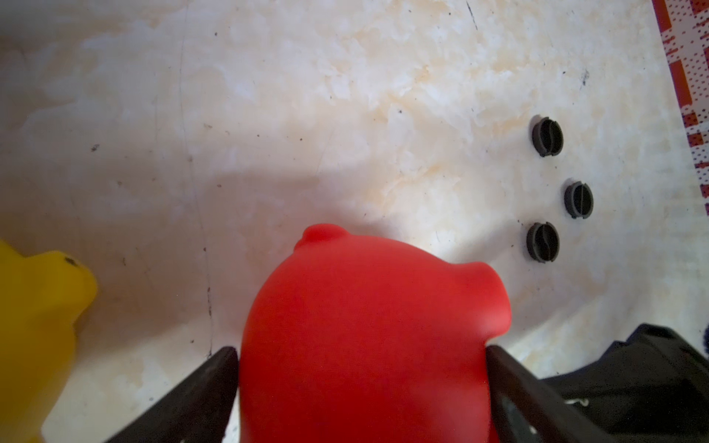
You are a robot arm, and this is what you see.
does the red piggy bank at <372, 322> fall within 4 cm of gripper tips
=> Yes.
